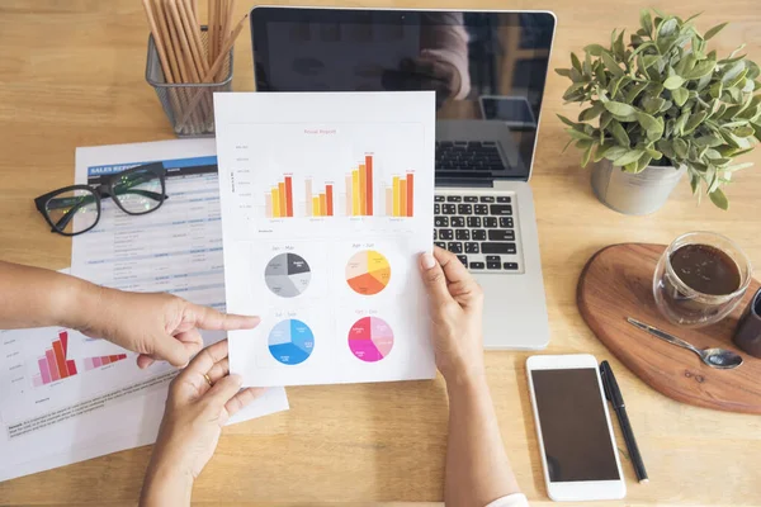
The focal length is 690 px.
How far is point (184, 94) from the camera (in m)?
1.001
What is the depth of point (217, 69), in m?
0.955
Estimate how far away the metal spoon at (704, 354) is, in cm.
86.1
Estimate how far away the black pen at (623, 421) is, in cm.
83.3
